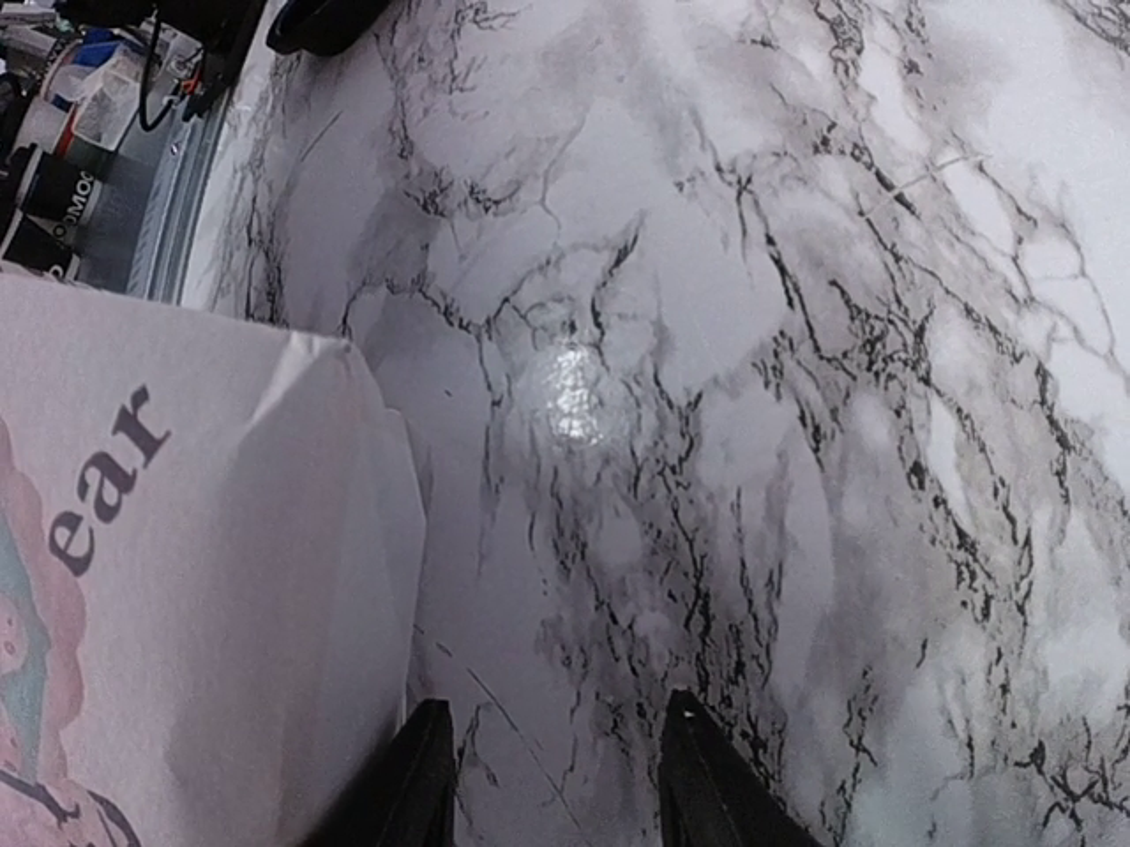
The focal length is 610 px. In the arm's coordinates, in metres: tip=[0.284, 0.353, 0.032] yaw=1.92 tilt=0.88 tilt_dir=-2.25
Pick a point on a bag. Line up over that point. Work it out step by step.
Bag: pixel (214, 516)
Going straight down, the gripper lands at: (613, 705)
Gap right in the picture ≈ -0.009 m
Gap up in the picture ≈ 0.032 m
Picture right, in the arm's axes = (cos(yaw), sin(yaw)) = (cos(1.92), sin(1.92)) = (-0.342, 0.940)
Picture up, in the arm's axes = (-sin(yaw), cos(yaw)) = (-0.940, -0.342)
Move = gap right * picture right + gap up * picture up = -0.009 * (-0.342, 0.940) + 0.032 * (-0.940, -0.342) = (-0.027, -0.019) m
New position = tip + move = (0.284, 0.353) + (-0.027, -0.019) = (0.257, 0.334) m
Length of the move = sqrt((-0.027)^2 + (-0.019)^2) = 0.033 m
Lined up before moving (within 0.02 m)? 0.033 >= 0.02, so no
